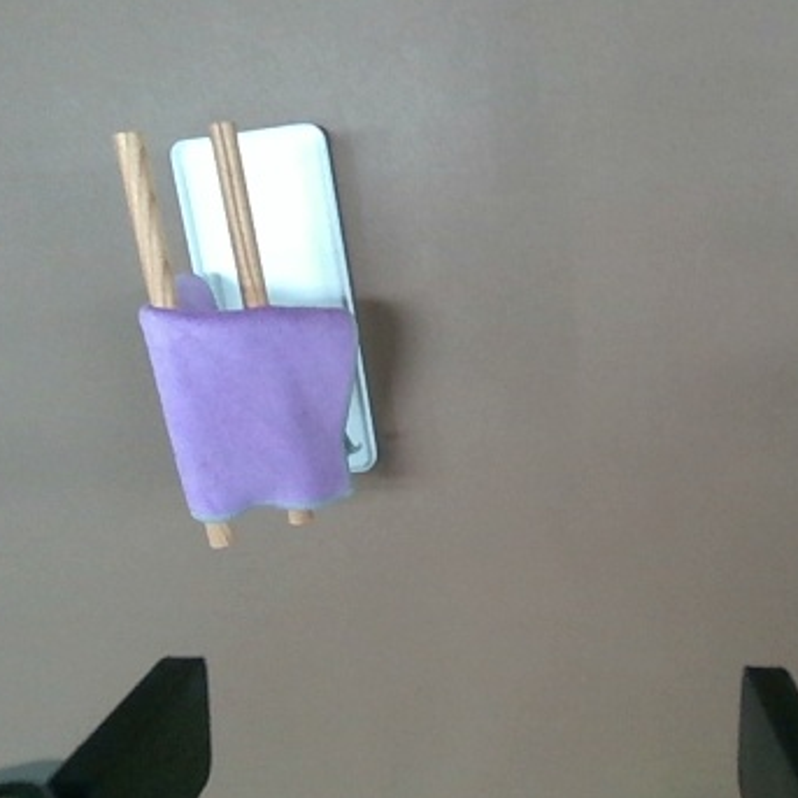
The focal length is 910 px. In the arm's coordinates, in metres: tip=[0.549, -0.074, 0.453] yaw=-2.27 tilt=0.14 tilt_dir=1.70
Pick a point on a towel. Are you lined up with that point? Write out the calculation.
Towel: pixel (254, 382)
Where the gripper would land: (583, 332)
Gap right in the picture: about -0.181 m
Gap up in the picture: about -0.008 m
Picture right, in the arm's axes = (cos(yaw), sin(yaw)) = (cos(-2.27), sin(-2.27)) = (-0.644, -0.765)
Picture up, in the arm's axes = (-sin(yaw), cos(yaw)) = (0.765, -0.644)
Move = gap right * picture right + gap up * picture up = -0.181 * (-0.644, -0.765) + (-0.008) * (0.765, -0.644) = (0.110, 0.144) m
New position = tip + move = (0.549, -0.074) + (0.110, 0.144) = (0.659, 0.070) m
Distance to move = sqrt(0.110^2 + 0.144^2) = 0.181 m
Lined up (within 0.02 m)? 0.181 >= 0.02, so no
